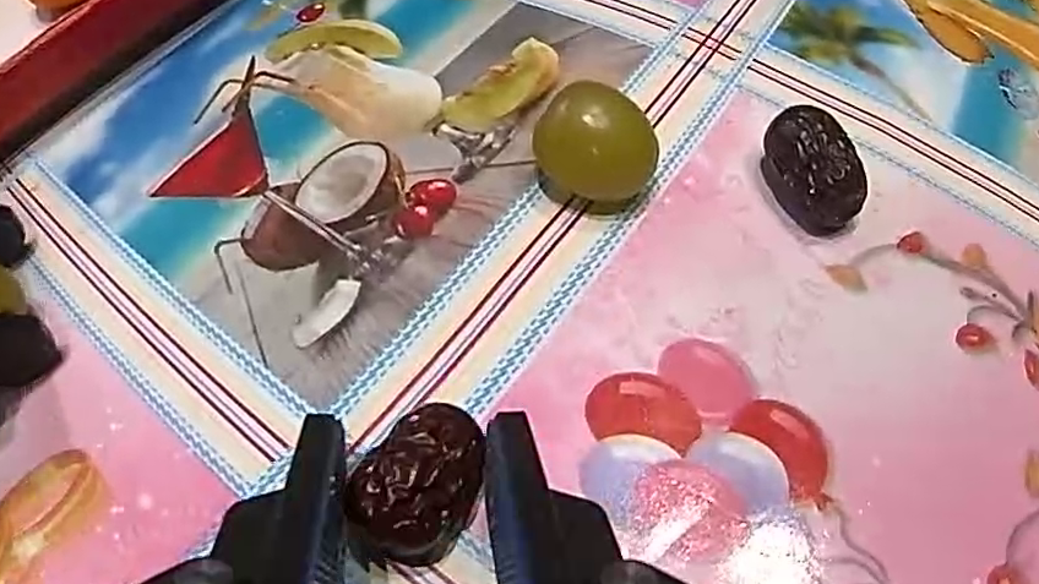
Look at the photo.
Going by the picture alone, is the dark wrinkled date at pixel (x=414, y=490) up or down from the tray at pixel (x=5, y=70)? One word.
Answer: Down
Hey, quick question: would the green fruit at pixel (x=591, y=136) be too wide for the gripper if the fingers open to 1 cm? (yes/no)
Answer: Yes
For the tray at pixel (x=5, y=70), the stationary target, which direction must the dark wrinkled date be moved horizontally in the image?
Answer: Left
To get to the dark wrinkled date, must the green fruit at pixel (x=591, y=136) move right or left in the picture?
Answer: Left
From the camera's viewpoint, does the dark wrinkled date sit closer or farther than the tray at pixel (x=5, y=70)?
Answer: Closer
